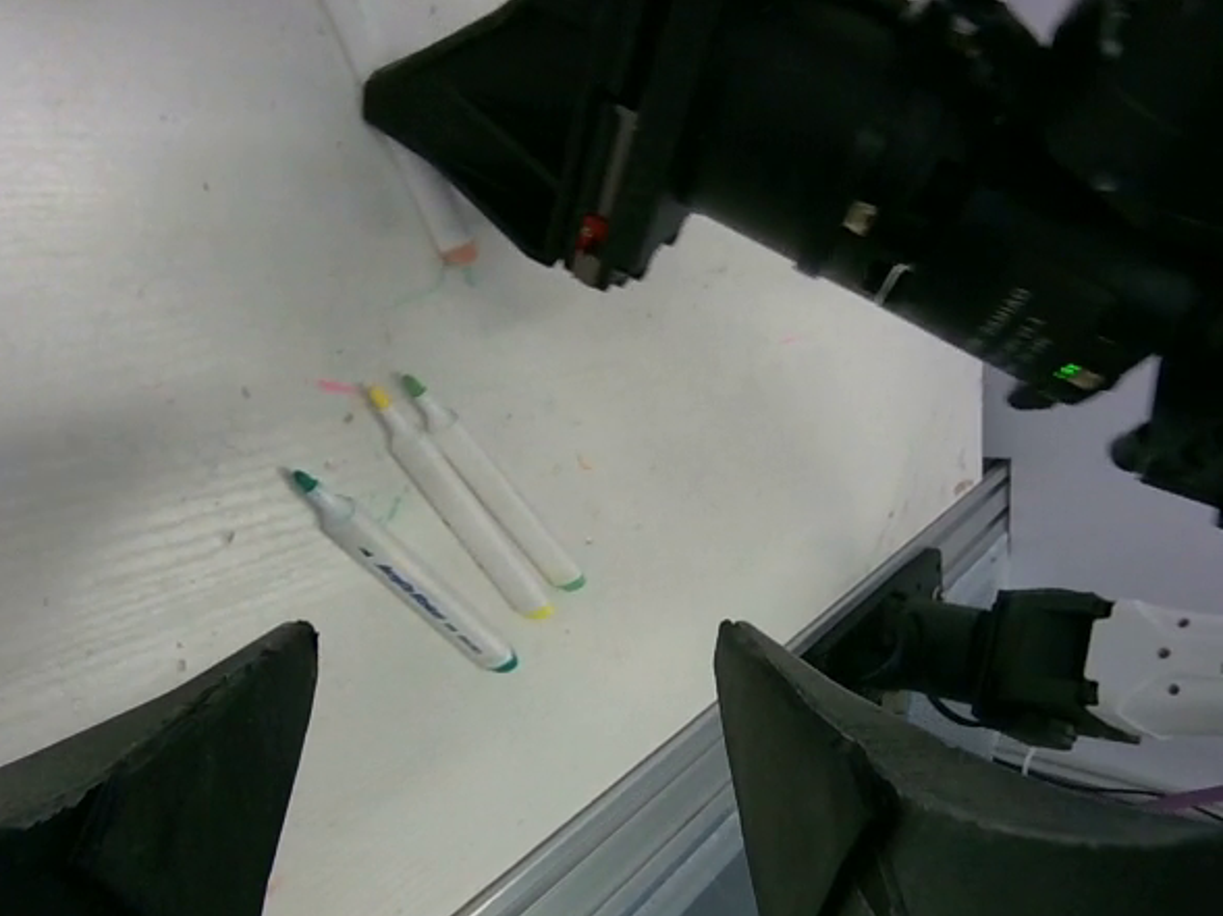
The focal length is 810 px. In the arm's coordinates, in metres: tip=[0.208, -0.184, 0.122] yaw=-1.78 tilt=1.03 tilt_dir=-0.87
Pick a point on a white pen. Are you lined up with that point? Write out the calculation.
White pen: at (343, 522)
Going straight down, the gripper lands at: (248, 553)
Gap right in the picture: about 0.026 m
Gap up in the picture: about 0.008 m
Picture right, in the arm's axes = (cos(yaw), sin(yaw)) = (cos(-1.78), sin(-1.78)) = (-0.208, -0.978)
Picture up, in the arm's axes = (-sin(yaw), cos(yaw)) = (0.978, -0.208)
Move = gap right * picture right + gap up * picture up = 0.026 * (-0.208, -0.978) + 0.008 * (0.978, -0.208) = (0.002, -0.027) m
New position = tip + move = (0.208, -0.184) + (0.002, -0.027) = (0.210, -0.211) m
Distance to move = sqrt(0.002^2 + (-0.027)^2) = 0.027 m
Lined up (within 0.02 m)? 0.027 >= 0.02, so no
